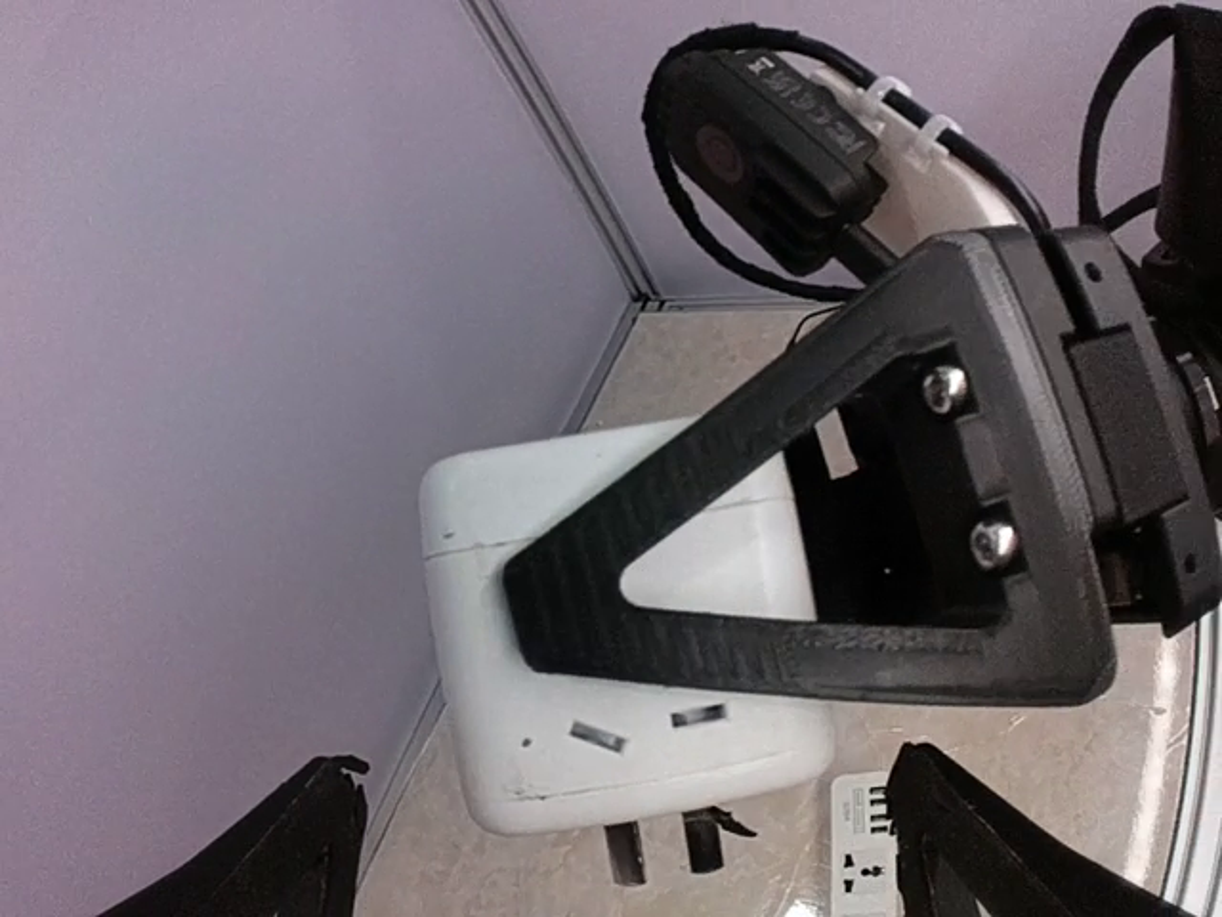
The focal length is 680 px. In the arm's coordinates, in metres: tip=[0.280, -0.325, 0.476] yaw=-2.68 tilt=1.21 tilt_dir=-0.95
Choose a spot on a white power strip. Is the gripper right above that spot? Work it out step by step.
White power strip: at (863, 841)
Spot straight below the gripper: (621, 793)
Gap right in the image ≈ 0.003 m
Gap up in the image ≈ 0.041 m, after correcting for the viewing angle (in raw pixels, the point is below the landing spot)
Image right, in the arm's axes = (cos(yaw), sin(yaw)) = (cos(-2.68), sin(-2.68)) = (-0.895, -0.445)
Image up, in the arm's axes = (-sin(yaw), cos(yaw)) = (0.445, -0.895)
Move = gap right × image right + gap up × image up = 0.003 × (-0.895, -0.445) + 0.041 × (0.445, -0.895) = (0.016, -0.038) m
Target = tip + move = (0.280, -0.325) + (0.016, -0.038) = (0.296, -0.363) m
Length of the move = √(0.016² + (-0.038)²) = 0.041 m
Lined up (within 0.02 m)? 0.041 ≥ 0.02, so no
